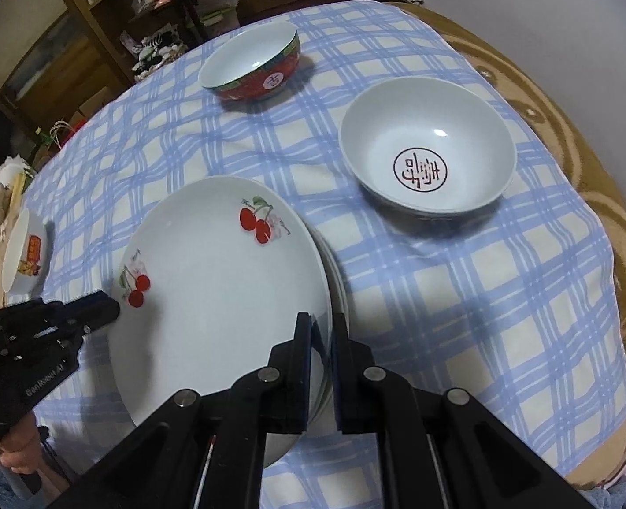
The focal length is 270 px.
Report the depth difference of point x=264, y=135 with respect to point x=357, y=266. -> Around 5.7 centimetres.
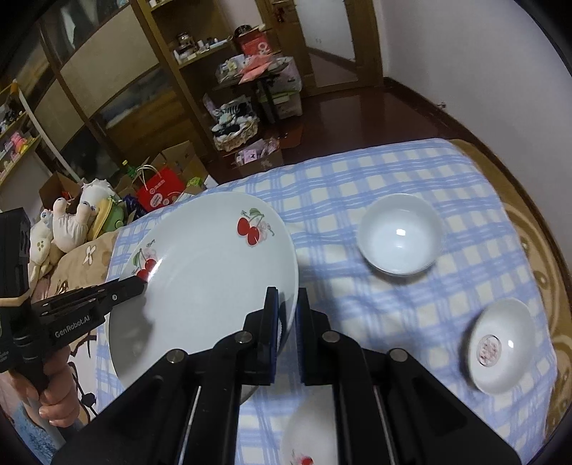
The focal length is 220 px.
Report the depth difference of point x=210, y=175 with respect to point x=179, y=360. -> Around 120.9 centimetres.
